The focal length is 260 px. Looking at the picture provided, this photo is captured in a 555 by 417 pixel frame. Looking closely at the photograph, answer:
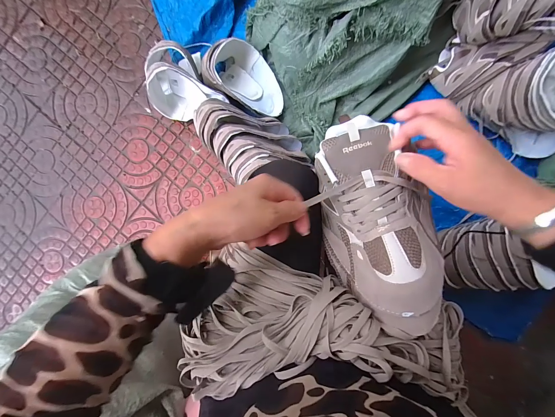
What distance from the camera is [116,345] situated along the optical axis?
204 millimetres

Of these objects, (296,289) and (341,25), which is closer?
(296,289)

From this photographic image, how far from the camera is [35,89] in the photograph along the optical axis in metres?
0.856

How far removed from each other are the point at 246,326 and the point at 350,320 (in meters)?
0.116

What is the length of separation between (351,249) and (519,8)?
64.9 centimetres

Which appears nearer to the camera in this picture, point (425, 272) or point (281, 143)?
point (425, 272)

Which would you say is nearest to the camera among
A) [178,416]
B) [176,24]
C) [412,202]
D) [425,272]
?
[425,272]

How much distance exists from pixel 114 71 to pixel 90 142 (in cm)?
24.8

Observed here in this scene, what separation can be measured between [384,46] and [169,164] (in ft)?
2.337

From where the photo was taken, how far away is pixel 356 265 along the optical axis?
30.8cm

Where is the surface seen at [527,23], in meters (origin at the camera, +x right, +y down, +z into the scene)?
(0.542, -0.399, 0.561)

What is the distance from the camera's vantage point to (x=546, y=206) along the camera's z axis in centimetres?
20.9

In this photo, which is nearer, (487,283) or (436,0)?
(436,0)

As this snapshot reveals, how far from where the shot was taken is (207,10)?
2.468 ft

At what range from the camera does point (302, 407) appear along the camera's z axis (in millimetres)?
228

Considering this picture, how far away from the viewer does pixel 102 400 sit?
0.685 feet

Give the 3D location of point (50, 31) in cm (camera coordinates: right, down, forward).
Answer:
(-72.9, -56.9, 83.3)

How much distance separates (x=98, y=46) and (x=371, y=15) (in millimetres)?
838

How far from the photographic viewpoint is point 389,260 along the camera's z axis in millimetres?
269

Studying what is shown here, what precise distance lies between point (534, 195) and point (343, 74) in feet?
2.053

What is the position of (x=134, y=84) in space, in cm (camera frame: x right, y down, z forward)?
(-46.4, -39.9, 83.7)

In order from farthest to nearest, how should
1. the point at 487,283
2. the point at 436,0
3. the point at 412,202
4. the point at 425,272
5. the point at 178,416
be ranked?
the point at 487,283 → the point at 436,0 → the point at 178,416 → the point at 412,202 → the point at 425,272

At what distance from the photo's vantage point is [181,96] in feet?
2.615
